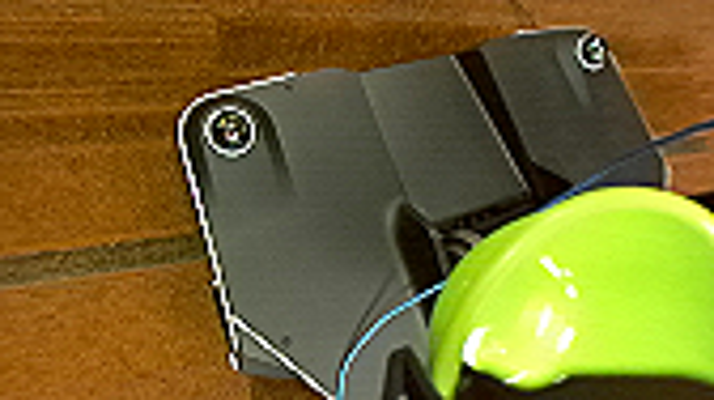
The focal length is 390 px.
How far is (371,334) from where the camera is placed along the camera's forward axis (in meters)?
0.407

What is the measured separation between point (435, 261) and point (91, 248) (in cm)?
55.2

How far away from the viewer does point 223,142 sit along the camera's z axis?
0.419m

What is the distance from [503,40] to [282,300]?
47.1 centimetres

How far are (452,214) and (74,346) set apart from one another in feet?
2.002

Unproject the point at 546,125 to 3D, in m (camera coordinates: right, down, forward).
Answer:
(0.265, -0.104, 0.540)

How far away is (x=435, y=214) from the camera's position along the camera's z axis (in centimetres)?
49.2

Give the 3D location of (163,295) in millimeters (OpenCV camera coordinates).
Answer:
(-321, 159, 638)

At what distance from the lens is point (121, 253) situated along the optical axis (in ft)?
2.075

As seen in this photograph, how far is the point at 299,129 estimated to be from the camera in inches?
17.82

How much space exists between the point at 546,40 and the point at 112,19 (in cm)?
72.6

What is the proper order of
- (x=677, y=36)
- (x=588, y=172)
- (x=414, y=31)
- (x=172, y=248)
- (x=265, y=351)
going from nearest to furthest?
(x=265, y=351) < (x=588, y=172) < (x=172, y=248) < (x=414, y=31) < (x=677, y=36)

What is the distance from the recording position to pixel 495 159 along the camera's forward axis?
0.539 metres

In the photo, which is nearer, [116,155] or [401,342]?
[401,342]

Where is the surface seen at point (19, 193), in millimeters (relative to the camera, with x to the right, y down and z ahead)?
(-537, -10, 611)

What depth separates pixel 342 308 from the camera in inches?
16.20

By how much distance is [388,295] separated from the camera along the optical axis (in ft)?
1.385

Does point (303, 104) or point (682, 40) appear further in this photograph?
point (682, 40)

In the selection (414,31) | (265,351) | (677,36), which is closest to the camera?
(265,351)

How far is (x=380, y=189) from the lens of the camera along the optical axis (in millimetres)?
454

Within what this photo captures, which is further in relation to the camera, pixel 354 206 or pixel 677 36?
pixel 677 36

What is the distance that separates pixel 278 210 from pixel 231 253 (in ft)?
0.217

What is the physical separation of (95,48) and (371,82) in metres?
0.500
